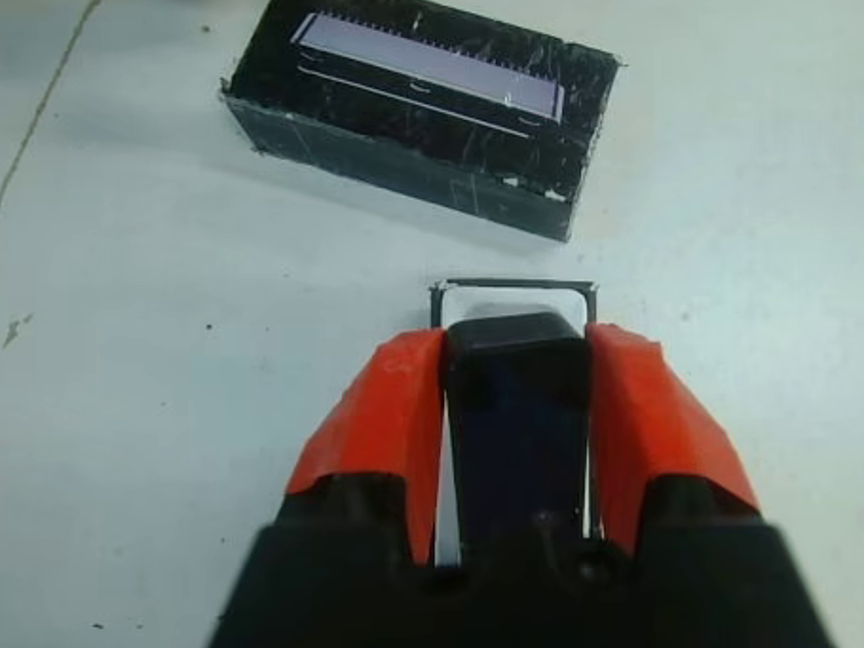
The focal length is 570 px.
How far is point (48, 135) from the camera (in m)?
0.19
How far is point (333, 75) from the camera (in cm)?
16.9
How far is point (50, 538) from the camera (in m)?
0.17
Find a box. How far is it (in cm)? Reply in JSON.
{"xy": [437, 103], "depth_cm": 17.0}
